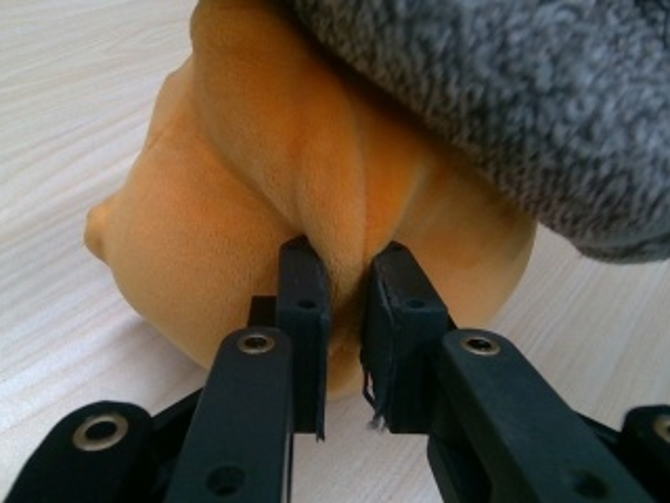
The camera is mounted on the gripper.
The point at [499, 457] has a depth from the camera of 5.2 centimetres.
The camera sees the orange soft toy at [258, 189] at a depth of 9.7 centimetres.
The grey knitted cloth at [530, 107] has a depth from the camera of 9.2 centimetres.
